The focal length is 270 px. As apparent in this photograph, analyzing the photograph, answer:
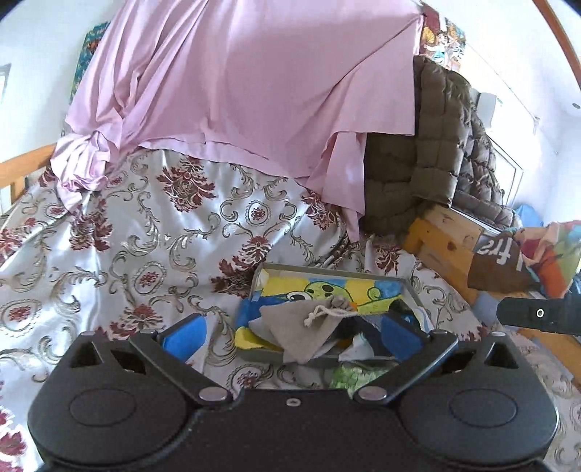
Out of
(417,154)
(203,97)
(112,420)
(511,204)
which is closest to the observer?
(112,420)

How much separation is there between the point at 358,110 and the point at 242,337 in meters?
0.739

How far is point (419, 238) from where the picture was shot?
0.754 m

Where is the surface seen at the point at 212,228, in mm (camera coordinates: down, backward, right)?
(-49, -584, -179)

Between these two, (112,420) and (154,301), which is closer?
(112,420)

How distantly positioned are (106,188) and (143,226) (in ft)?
0.595

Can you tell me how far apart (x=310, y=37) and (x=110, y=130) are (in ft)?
2.671

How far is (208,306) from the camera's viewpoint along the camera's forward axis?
0.461 m

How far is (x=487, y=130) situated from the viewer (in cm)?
119.9

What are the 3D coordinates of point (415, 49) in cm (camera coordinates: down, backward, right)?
(-73.8, -72.1, 44.9)

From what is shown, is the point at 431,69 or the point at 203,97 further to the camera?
the point at 203,97

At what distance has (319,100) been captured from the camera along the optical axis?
932 millimetres

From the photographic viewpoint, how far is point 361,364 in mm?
359

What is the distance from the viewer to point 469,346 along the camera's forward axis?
7.9 cm

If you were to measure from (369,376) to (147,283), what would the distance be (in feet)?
1.328

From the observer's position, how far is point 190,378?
0.213 ft

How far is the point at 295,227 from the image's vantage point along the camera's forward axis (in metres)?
0.664

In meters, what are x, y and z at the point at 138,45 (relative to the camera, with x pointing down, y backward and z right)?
(-0.763, -0.667, -0.577)

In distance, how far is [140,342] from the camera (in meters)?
0.080

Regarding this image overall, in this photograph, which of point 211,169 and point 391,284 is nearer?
point 391,284

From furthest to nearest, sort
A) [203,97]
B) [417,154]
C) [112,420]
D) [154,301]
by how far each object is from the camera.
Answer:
[203,97], [417,154], [154,301], [112,420]

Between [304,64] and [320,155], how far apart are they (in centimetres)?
38.0

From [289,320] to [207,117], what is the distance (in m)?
0.761
